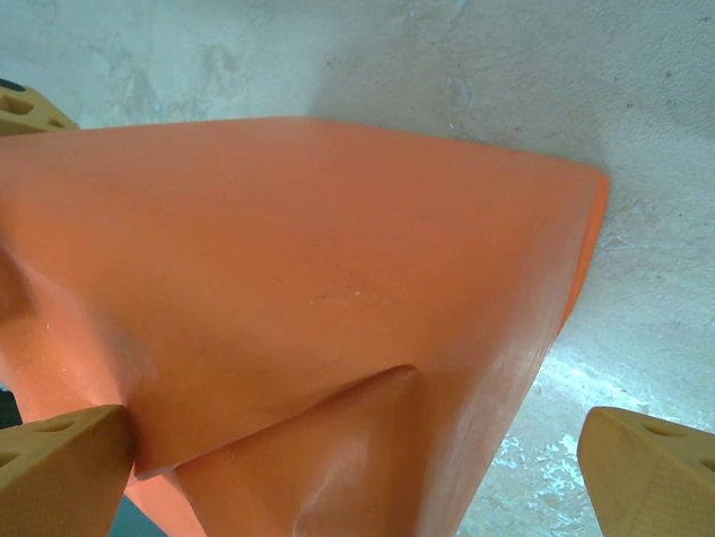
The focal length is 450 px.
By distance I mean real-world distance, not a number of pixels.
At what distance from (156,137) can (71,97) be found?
0.962 feet

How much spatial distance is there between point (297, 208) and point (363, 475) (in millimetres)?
62

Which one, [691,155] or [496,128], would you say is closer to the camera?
[691,155]

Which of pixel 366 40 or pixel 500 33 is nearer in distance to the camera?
pixel 500 33

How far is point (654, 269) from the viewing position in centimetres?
16.4

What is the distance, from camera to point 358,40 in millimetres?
207

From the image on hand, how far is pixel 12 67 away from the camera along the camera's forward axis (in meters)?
0.41

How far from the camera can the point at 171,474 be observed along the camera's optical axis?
92 mm

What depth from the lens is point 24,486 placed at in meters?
0.07

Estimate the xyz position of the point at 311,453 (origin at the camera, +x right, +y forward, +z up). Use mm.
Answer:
(-7, 68, -28)

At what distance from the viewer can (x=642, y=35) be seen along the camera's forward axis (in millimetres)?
149

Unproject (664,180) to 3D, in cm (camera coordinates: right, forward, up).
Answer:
(10.8, 15.6, 3.1)

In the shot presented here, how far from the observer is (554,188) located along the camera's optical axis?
0.14m

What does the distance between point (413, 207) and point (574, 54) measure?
10.3cm

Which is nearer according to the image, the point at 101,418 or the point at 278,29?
the point at 101,418

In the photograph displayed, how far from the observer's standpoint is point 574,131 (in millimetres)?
167

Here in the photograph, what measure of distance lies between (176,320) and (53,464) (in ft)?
0.10
